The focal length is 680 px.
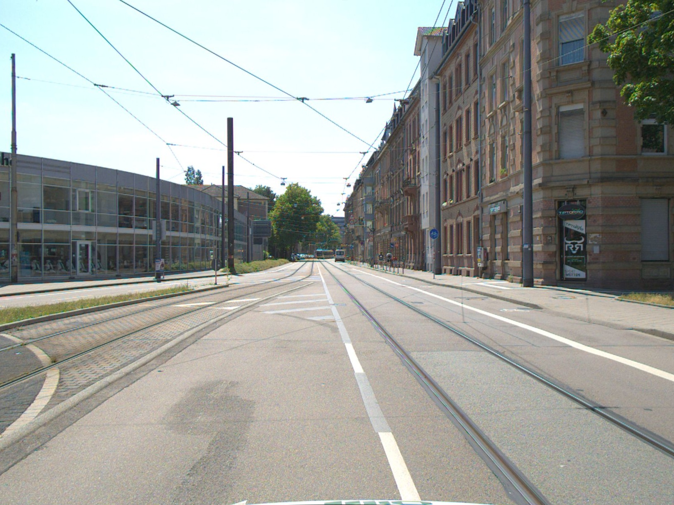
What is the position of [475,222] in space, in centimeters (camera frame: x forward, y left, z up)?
(4052, -827, 171)

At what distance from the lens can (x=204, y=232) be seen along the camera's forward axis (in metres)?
65.7

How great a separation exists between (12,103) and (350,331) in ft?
108

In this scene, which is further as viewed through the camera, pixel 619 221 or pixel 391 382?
pixel 619 221

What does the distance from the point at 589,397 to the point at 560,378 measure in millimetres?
1213

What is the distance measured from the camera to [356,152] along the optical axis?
27601 millimetres

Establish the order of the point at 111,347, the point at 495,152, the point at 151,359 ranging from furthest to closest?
the point at 495,152 → the point at 111,347 → the point at 151,359

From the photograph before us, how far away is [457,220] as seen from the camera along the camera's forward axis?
1769 inches

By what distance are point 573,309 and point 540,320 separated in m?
3.11

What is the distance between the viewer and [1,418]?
6.32 metres

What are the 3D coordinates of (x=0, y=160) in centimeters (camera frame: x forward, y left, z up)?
(3918, 1933, 503)

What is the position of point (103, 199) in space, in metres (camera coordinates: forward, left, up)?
(47.89, 16.37, 3.53)

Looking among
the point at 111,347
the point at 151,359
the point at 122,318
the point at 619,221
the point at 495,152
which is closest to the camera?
the point at 151,359

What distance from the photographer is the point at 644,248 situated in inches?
1050

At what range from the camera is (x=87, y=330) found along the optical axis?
1382cm

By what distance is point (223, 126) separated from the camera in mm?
58885

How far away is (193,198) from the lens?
61.5 m

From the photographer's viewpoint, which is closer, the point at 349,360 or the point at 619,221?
the point at 349,360

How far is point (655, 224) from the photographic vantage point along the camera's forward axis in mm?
26633

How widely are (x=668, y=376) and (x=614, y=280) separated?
18.7 metres

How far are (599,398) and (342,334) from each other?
6352 mm

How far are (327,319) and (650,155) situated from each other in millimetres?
17178

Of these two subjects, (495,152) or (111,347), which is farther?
(495,152)
